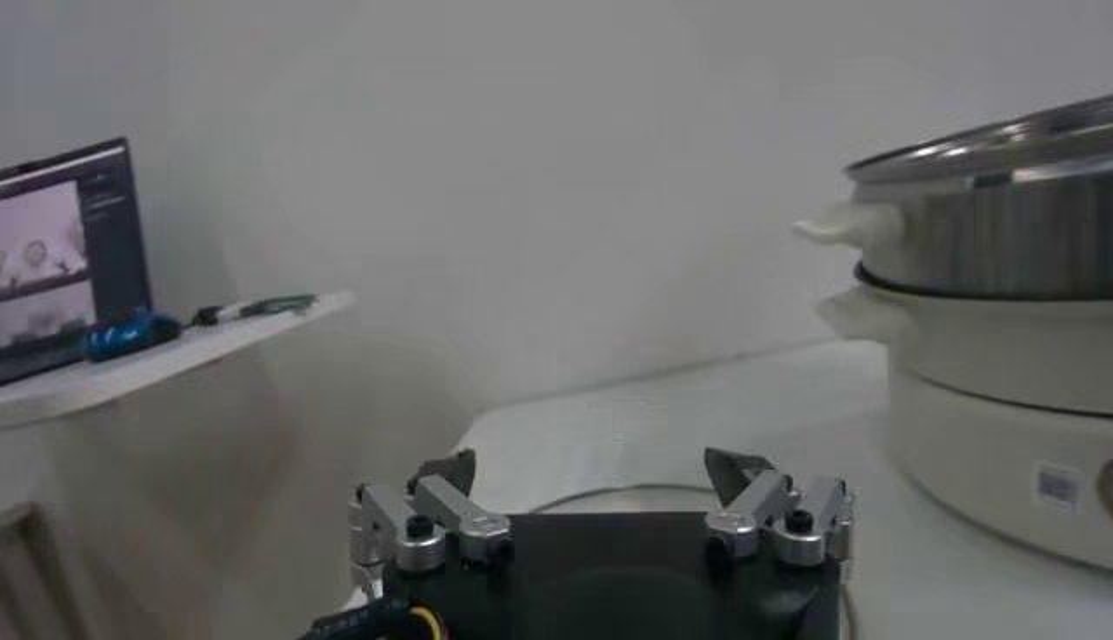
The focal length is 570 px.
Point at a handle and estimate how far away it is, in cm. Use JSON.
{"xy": [863, 225], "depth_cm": 32.7}
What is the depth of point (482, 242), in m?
0.75
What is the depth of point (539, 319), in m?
0.76
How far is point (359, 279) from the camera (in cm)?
78.3
